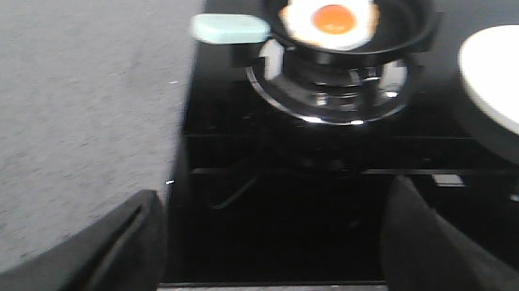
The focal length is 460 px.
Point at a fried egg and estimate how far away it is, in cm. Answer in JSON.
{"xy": [332, 17], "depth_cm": 41.9}
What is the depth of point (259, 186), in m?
0.37
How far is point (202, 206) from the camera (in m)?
0.36
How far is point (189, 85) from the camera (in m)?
0.46
